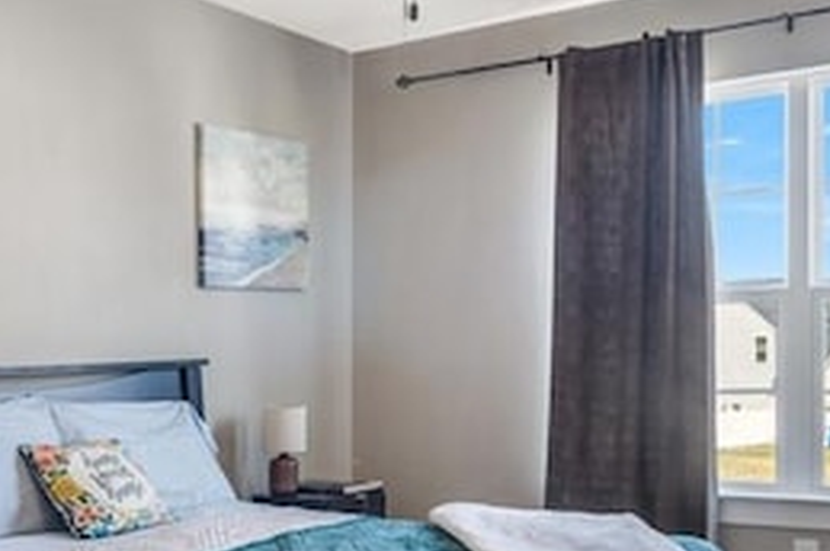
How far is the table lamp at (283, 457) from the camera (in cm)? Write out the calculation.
Edges: (286, 406), (286, 498)
Physical span ≈ 36.5 cm
Span in pixels = 498 − 406 = 92 px
Focal length ≈ 1180 px
Distance = focal length × physical span ÷ span in pixels = 1180 × 36.5 ÷ 92 = 468.2 cm
